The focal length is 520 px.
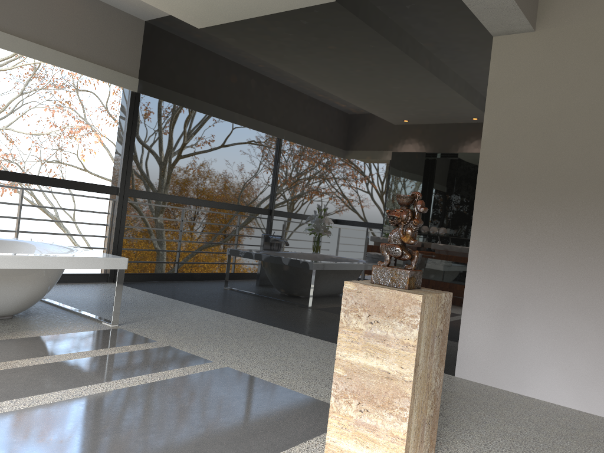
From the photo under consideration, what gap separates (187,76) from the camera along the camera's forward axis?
5432 mm

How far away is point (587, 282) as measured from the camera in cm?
310

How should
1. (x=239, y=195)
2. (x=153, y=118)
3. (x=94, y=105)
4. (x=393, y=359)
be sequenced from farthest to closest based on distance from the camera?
(x=94, y=105) → (x=153, y=118) → (x=239, y=195) → (x=393, y=359)

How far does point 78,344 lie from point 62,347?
0.13m

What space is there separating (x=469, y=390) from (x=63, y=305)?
318 cm

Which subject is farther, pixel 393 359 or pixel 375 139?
pixel 375 139

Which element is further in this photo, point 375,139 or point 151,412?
point 375,139

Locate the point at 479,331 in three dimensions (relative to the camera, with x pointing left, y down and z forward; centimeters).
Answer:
(-117, 73, 345)

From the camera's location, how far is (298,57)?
4.55 meters

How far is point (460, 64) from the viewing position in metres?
3.67

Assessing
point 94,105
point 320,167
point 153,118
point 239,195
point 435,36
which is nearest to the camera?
point 435,36

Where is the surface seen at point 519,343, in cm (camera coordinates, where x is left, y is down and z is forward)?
(-137, 77, 330)

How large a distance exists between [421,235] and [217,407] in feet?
6.45

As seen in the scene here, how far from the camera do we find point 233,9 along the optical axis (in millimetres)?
4779

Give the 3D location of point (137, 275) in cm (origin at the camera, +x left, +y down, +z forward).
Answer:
(179, 59, 569)

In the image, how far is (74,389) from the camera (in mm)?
2462

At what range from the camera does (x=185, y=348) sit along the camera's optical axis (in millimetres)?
3443

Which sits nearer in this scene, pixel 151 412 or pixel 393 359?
pixel 393 359

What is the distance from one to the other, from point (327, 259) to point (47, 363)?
7.08 feet

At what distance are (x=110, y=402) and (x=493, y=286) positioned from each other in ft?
7.88

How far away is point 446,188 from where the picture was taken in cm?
366

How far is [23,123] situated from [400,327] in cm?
641

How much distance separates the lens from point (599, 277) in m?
3.06
